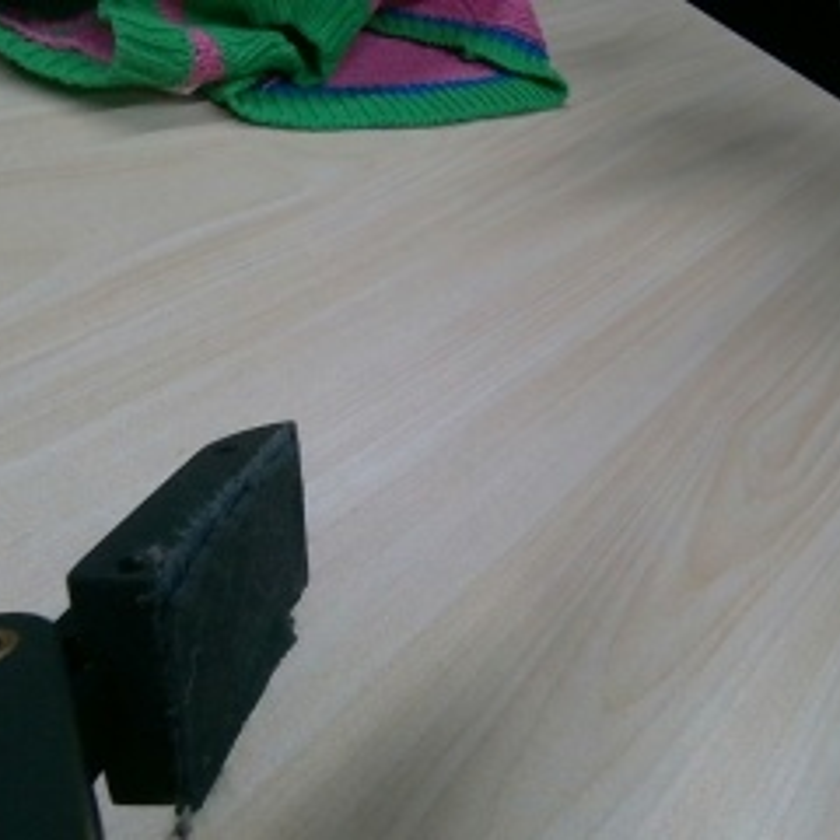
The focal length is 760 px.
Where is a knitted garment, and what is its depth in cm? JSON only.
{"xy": [323, 64], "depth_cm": 25.6}
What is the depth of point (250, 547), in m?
0.078
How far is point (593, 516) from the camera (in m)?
0.188
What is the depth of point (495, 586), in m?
0.167
